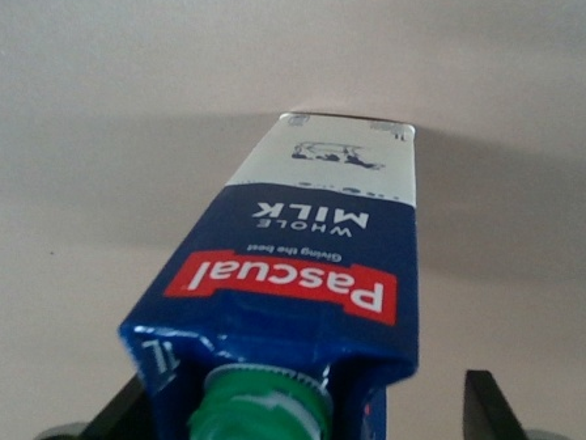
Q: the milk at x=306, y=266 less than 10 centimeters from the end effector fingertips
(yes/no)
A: yes
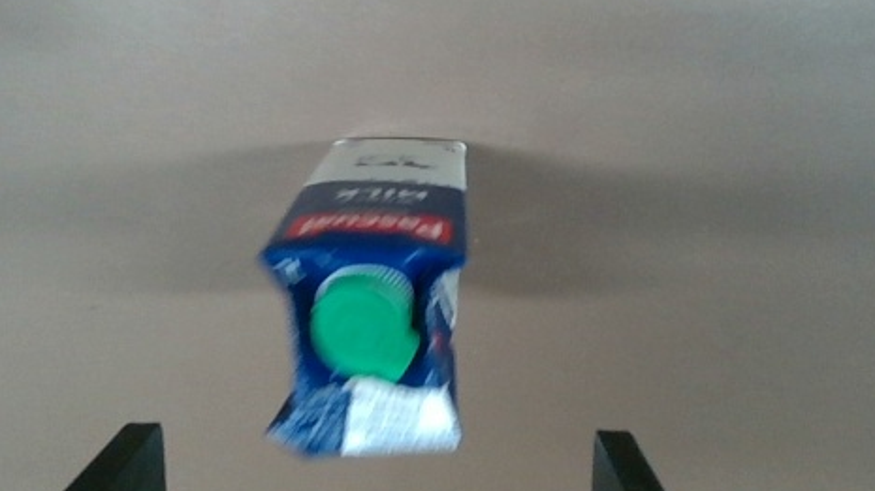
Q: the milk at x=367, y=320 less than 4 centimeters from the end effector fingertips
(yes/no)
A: no
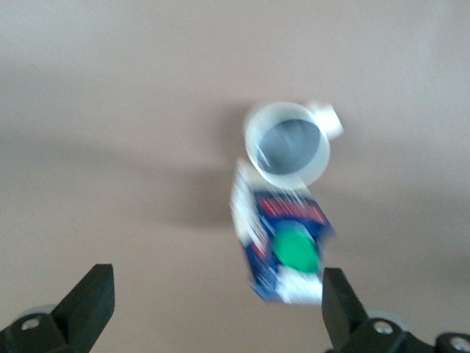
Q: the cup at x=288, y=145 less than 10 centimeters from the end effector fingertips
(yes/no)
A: no
